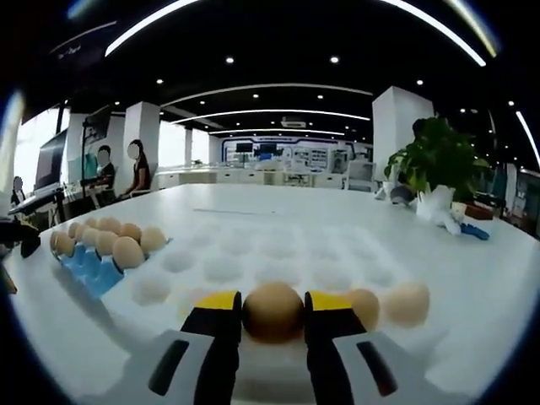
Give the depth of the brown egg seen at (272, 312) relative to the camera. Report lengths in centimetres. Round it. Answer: Estimated at 9 centimetres.
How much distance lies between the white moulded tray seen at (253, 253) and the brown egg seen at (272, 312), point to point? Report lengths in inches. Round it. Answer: Somewhere around 5 inches.
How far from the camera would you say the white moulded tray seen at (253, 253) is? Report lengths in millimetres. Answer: Somewhere near 208 millimetres.
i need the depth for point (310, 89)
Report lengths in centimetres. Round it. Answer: 361 centimetres, roughly.
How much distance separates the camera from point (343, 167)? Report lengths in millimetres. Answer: It's 3319 millimetres away.
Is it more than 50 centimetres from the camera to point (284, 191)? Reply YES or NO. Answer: YES
